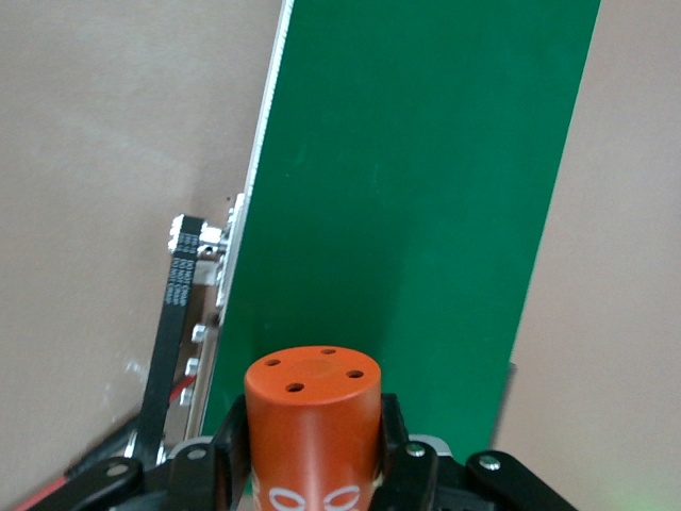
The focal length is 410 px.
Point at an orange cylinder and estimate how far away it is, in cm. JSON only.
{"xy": [313, 396], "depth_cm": 11.8}
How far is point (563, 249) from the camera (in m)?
0.306
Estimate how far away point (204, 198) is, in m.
0.226
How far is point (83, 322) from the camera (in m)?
0.215
